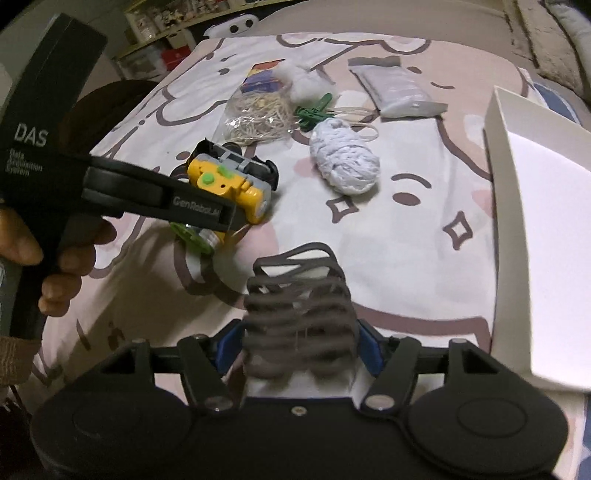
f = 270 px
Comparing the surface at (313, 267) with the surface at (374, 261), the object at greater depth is the surface at (374, 261).
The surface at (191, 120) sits 13.2 in from the camera.
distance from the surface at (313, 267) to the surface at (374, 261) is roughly 2.7 in
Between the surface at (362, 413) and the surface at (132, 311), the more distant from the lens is the surface at (132, 311).
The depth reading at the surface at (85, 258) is 4.8 in.
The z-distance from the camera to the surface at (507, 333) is 4.7 in.
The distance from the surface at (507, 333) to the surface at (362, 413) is 4.9 in.
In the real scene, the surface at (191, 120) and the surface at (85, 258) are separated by 11.5 in, point to point.
